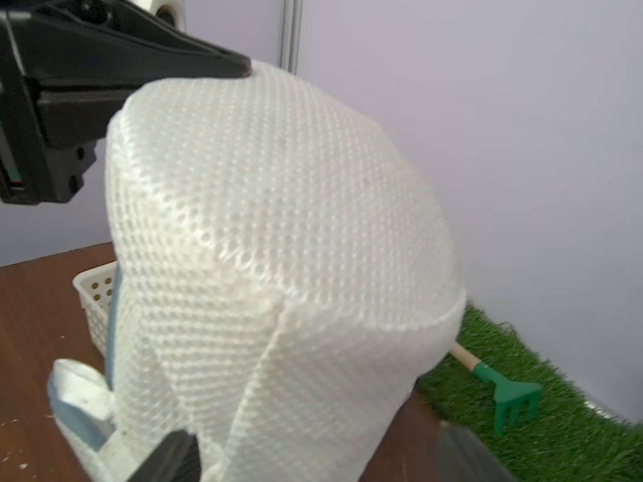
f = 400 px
Q1. Is the small green rake at (510, 398) sitting left or right of the fingertips?
A1. right

Q2. Say the depth of the small green rake at (510, 398). Answer in cm.
A2. 43.4 cm

